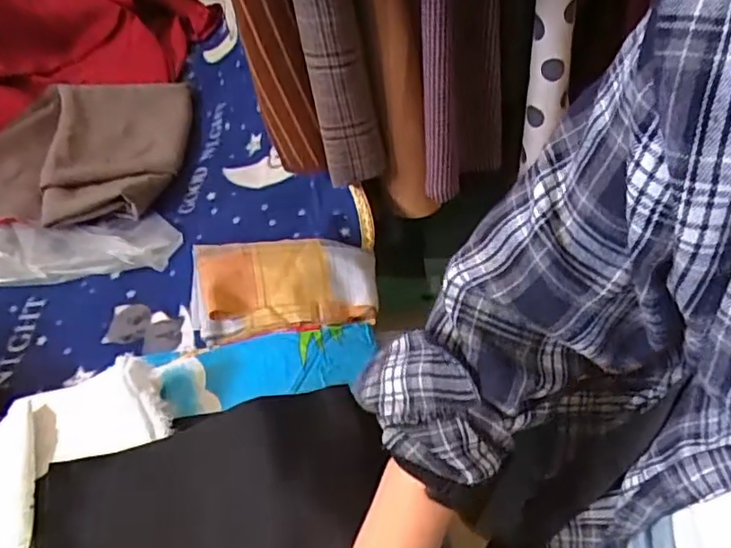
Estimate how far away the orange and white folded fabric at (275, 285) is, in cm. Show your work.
Edges: (193, 297), (376, 285)
Physical size ≈ 18.6 cm
Size in pixels = √((376 - 193)² + (297 - 285)²) = 183 px
Focal length ≈ 600 px
Distance from the camera = focal length × physical size / size in pixels = 600 × 18.6 / 183 = 61.0 cm
